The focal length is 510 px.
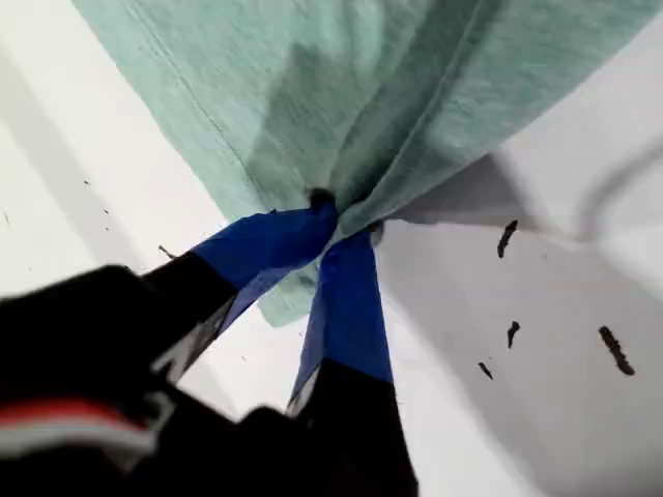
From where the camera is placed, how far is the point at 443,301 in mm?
161

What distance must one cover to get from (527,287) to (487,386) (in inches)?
1.78

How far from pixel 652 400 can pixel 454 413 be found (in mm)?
64

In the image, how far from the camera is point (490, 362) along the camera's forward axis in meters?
0.17

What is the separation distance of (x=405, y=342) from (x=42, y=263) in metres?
0.21

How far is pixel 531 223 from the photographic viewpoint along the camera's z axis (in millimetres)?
132

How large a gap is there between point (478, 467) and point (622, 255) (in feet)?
0.36

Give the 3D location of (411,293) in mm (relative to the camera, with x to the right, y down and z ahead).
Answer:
(27, 15, 166)

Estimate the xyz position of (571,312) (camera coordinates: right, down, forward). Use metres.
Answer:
(0.066, 0.017, 0.140)

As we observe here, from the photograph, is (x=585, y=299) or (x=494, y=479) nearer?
(x=585, y=299)

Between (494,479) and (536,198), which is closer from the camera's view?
(536,198)

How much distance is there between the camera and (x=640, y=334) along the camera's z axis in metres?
0.13

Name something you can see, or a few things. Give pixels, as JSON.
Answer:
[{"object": "t-shirt", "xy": [363, 84]}]

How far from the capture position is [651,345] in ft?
0.44

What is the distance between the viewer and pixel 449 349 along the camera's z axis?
17.1cm

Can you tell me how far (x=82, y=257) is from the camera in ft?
0.85

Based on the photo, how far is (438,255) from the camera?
0.501 feet

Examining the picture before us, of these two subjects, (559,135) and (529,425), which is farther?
(529,425)
